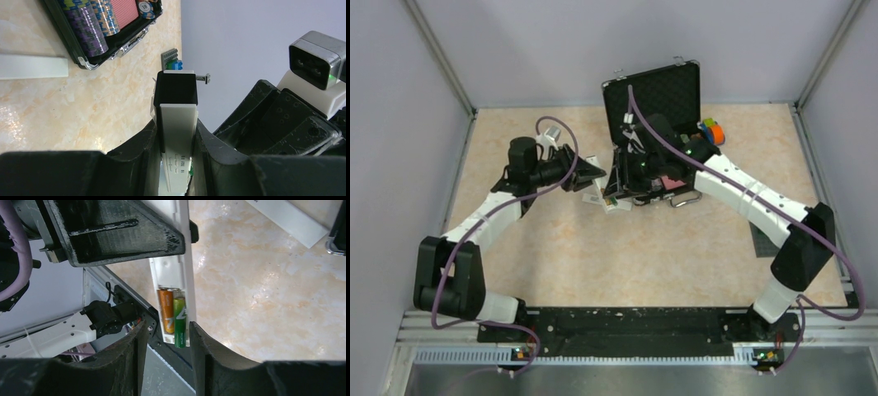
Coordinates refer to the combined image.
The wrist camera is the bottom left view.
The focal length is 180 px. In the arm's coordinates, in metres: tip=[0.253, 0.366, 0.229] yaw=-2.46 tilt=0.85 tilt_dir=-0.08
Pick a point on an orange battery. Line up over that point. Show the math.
Orange battery: at (166, 310)
Spot straight below the gripper: (172, 321)
Offset right in the image ≈ -0.004 m
Offset up in the image ≈ 0.011 m
Image right, in the arm's axes = (cos(yaw), sin(yaw)) = (cos(-2.46), sin(-2.46)) = (-0.777, -0.630)
Image up, in the arm's axes = (-sin(yaw), cos(yaw)) = (0.630, -0.777)
Move = offset right * image right + offset up * image up = -0.004 * (-0.777, -0.630) + 0.011 * (0.630, -0.777) = (0.010, -0.006) m
Target = tip + move = (0.253, 0.366) + (0.010, -0.006) = (0.263, 0.360) m
Distance to move = sqrt(0.010^2 + (-0.006)^2) = 0.012 m
Lined up before moving (within 0.02 m)? 0.012 < 0.02, so yes
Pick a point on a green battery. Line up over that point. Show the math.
Green battery: at (179, 320)
Spot straight below the gripper: (172, 321)
Offset right in the image ≈ 0.006 m
Offset up in the image ≈ 0.003 m
Image right, in the arm's axes = (cos(yaw), sin(yaw)) = (cos(-2.46), sin(-2.46)) = (-0.777, -0.630)
Image up, in the arm's axes = (-sin(yaw), cos(yaw)) = (0.630, -0.777)
Move = offset right * image right + offset up * image up = 0.006 * (-0.777, -0.630) + 0.003 * (0.630, -0.777) = (-0.003, -0.006) m
Target = tip + move = (0.253, 0.366) + (-0.003, -0.006) = (0.250, 0.360) m
Distance to move = sqrt((-0.003)^2 + (-0.006)^2) = 0.007 m
Lined up before moving (within 0.02 m)? 0.007 < 0.02, so yes
